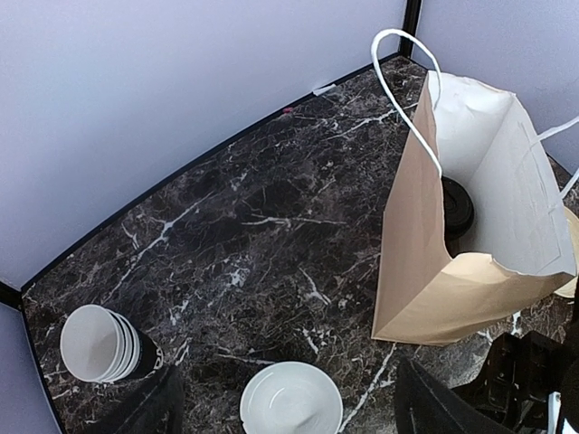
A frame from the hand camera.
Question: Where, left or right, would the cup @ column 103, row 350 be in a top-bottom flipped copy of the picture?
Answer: Left

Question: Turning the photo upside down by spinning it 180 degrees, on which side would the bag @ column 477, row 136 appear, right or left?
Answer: Left

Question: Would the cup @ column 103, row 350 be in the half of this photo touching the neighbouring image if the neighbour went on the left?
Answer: Yes

